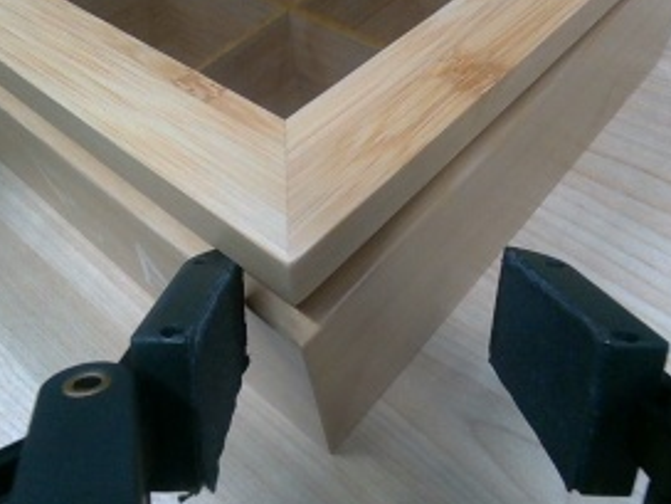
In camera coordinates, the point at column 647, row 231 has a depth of 198 mm.
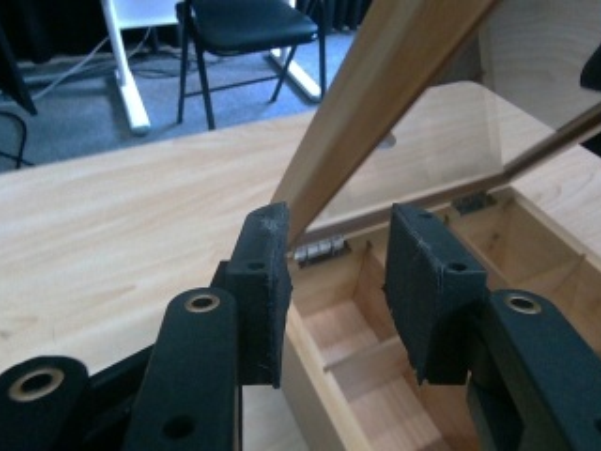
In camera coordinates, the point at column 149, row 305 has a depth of 319 mm.
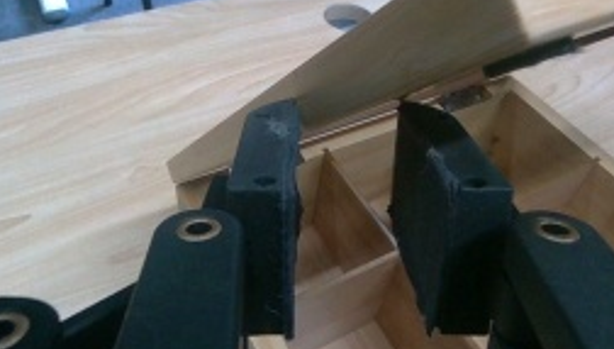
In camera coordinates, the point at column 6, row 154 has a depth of 357 mm.
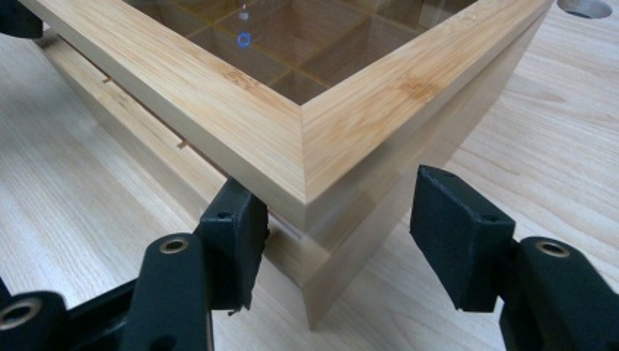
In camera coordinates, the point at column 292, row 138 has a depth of 78 mm.
